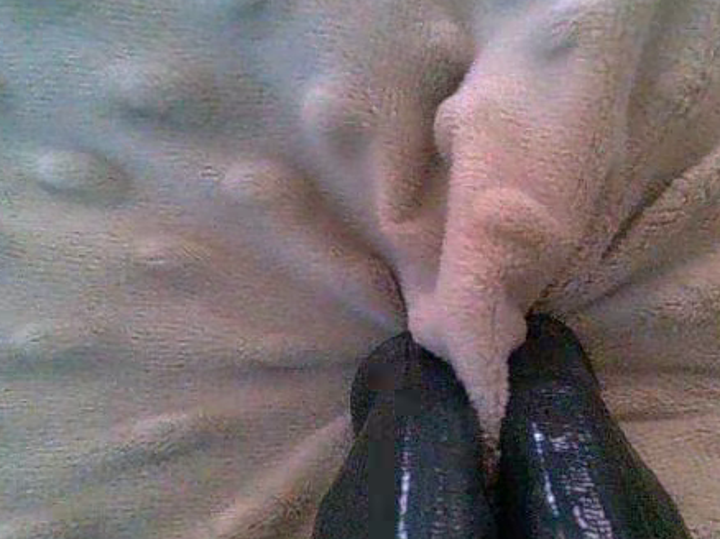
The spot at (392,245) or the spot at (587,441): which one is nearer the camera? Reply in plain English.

Of the spot at (392,245) and the spot at (587,441), the lower depth value goes to the spot at (587,441).

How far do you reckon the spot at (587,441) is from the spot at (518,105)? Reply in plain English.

The distance of the spot at (587,441) from the spot at (518,105) is about 3.8 cm.

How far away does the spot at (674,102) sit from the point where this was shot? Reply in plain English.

The depth of the spot at (674,102) is 8.1 cm.

